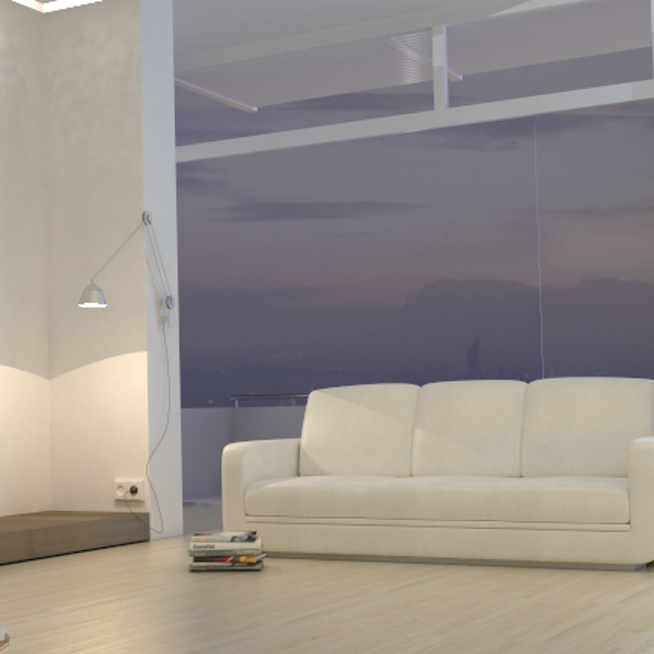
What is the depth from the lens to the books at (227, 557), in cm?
617.1
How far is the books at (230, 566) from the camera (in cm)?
617.4
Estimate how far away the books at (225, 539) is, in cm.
618.1
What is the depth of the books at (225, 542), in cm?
617.9
